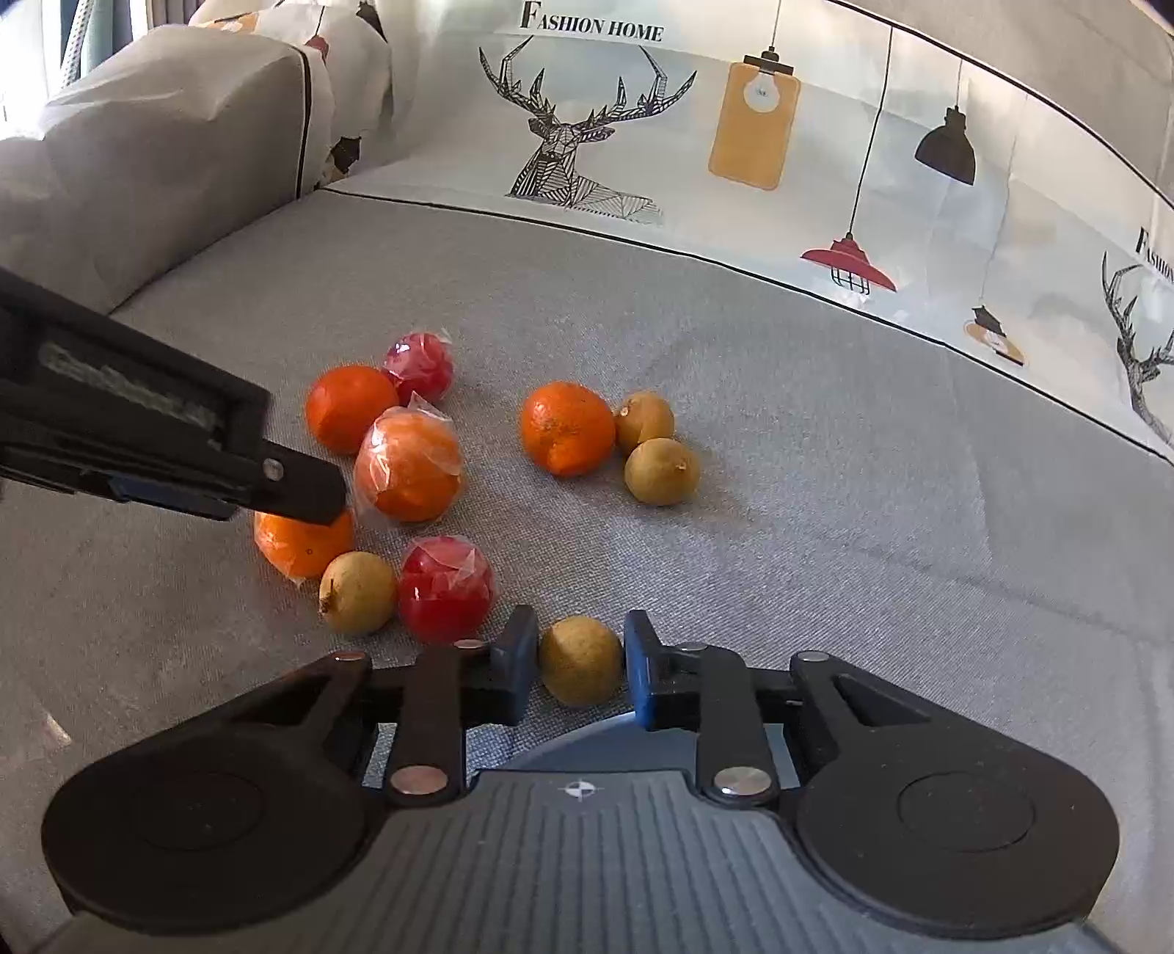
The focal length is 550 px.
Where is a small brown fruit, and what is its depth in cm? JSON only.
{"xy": [582, 659], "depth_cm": 13.1}
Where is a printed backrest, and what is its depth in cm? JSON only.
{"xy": [661, 133], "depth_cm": 39.0}
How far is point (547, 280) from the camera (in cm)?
31.3
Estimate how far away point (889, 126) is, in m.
0.327
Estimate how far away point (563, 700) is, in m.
0.134
